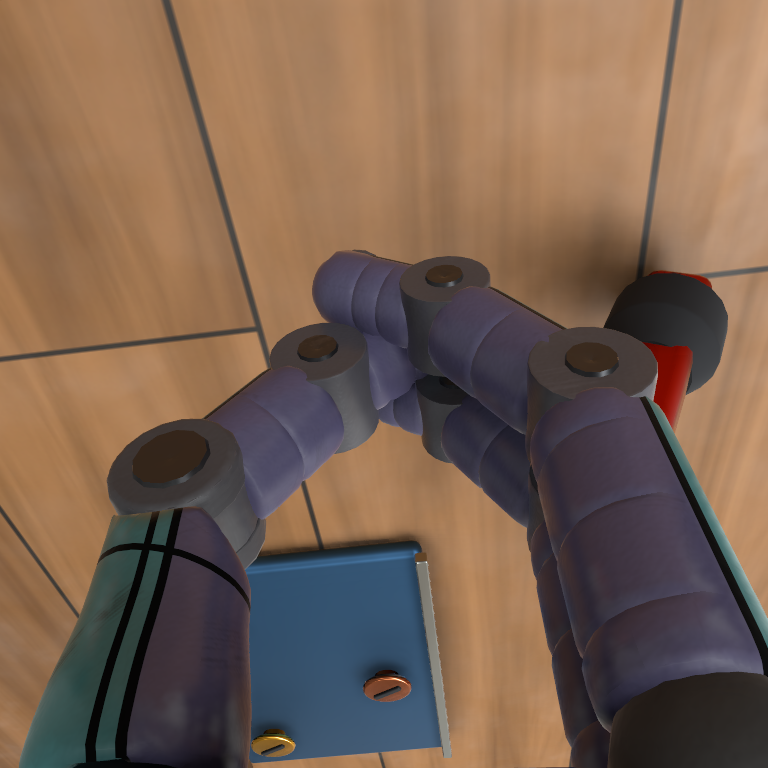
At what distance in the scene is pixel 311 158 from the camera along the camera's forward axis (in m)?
0.207

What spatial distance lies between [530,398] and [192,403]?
225mm

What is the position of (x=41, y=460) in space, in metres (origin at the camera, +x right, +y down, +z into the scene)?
(-0.148, 0.033, 0.285)

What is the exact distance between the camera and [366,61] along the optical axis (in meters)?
0.190

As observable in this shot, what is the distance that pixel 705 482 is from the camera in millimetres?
308

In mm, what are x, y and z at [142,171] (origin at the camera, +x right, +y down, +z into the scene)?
(-76, -67, 208)

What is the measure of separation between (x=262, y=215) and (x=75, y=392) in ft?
0.362

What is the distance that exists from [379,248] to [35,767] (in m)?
0.198

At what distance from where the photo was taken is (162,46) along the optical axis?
0.186m

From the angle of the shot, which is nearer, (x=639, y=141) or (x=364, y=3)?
(x=364, y=3)

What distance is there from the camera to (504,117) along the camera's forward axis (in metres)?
0.202

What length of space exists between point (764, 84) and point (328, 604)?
28.7 centimetres

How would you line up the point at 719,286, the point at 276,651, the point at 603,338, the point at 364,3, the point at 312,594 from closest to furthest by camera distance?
the point at 603,338
the point at 364,3
the point at 719,286
the point at 312,594
the point at 276,651

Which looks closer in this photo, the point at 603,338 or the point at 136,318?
the point at 603,338

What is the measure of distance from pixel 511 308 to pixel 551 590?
2.9 cm

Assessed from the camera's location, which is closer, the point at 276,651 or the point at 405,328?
the point at 405,328

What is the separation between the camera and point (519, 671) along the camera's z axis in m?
0.411

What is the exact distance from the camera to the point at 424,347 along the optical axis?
78 mm

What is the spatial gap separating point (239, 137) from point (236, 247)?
37mm

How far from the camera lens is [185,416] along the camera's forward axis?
0.272 metres

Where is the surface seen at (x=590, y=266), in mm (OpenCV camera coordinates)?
(73, -42, 235)

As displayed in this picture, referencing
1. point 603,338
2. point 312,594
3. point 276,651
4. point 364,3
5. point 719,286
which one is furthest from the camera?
point 276,651

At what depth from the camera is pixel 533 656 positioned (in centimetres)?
40.0
